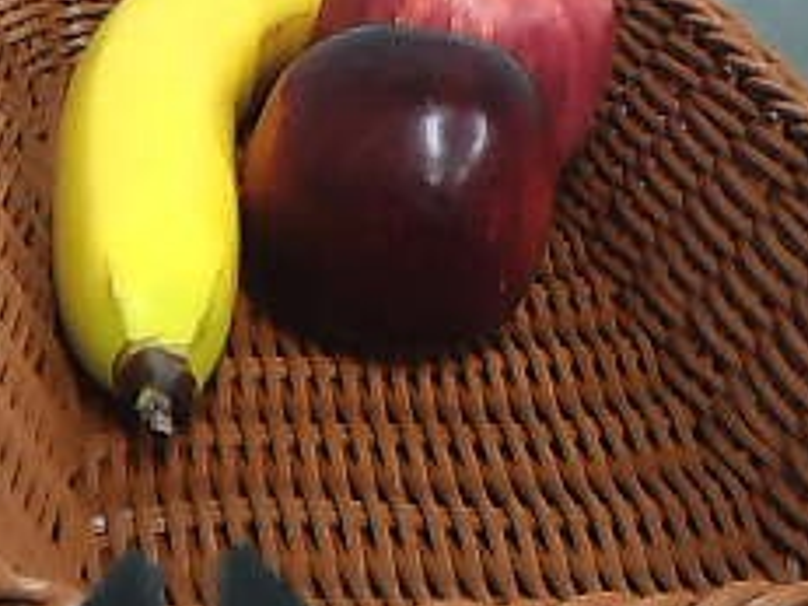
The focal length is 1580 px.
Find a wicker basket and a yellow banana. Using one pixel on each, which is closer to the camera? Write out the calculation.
Wicker basket: at (781, 478), depth ≈ 29.7 cm
Yellow banana: at (169, 75), depth ≈ 34.0 cm
Depths: 29.7 < 34.0
Closer: wicker basket
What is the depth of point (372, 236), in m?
0.306
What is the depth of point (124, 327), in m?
0.284
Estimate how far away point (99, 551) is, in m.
0.277
